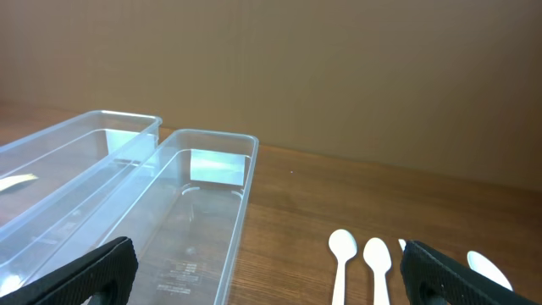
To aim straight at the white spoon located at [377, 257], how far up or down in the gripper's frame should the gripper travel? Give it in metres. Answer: down by 0.191 meters
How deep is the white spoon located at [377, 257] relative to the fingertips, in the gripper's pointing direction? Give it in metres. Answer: 0.185 meters
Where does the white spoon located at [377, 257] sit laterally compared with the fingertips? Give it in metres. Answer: right by 0.135 meters
